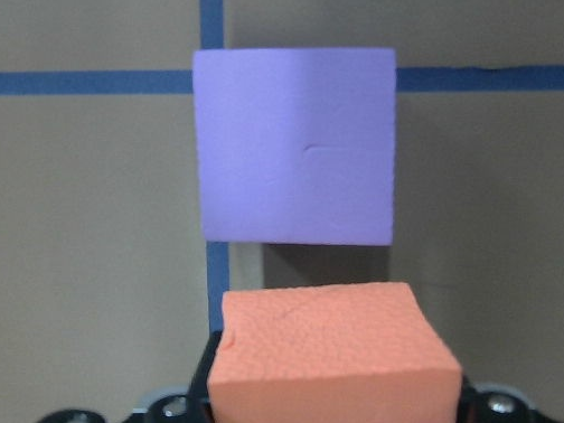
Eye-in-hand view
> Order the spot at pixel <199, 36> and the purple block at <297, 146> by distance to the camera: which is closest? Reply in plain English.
For the spot at pixel <199, 36> versus the purple block at <297, 146>, closer to the camera is the purple block at <297, 146>.
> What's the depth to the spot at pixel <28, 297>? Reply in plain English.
The spot at pixel <28, 297> lies at roughly 24.8 centimetres from the camera.
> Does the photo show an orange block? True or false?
True
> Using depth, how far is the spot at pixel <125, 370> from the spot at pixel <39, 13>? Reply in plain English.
distance from the spot at pixel <125, 370> to the spot at pixel <39, 13> is roughly 16.5 centimetres
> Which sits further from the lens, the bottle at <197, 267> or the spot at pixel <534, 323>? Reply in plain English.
I can't spot any bottle.
